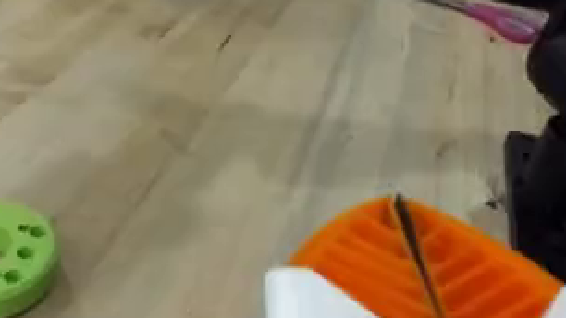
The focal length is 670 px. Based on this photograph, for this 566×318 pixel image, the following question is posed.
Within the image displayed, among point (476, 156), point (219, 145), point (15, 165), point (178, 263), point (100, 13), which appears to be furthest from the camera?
point (100, 13)

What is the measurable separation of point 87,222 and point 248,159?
14.1cm

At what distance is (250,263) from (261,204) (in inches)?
2.51

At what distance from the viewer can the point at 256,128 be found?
559 millimetres

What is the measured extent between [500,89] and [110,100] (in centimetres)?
39.2

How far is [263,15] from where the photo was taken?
2.540 ft

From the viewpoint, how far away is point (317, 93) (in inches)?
24.79

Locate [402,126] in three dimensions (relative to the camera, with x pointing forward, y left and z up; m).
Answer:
(0.604, -0.104, 0.028)

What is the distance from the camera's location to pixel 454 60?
75.0 cm

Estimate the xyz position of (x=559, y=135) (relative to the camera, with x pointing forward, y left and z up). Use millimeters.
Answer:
(485, -191, 16)

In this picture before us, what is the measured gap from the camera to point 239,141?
0.538 metres

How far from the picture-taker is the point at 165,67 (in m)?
0.628

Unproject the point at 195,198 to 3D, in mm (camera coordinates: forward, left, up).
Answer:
(465, 62, -28)

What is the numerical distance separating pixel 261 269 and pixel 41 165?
177 millimetres

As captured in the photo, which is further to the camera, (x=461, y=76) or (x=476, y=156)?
(x=461, y=76)

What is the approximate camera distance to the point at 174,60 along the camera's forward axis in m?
0.642

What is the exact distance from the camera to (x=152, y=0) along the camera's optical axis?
0.760m

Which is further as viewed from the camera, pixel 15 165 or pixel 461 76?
pixel 461 76

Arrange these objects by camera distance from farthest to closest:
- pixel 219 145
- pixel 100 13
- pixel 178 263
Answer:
pixel 100 13 > pixel 219 145 > pixel 178 263

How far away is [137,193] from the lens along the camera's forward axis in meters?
0.458

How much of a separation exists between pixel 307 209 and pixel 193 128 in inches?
5.02

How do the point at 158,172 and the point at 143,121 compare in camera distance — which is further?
the point at 143,121

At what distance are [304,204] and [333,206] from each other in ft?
0.072
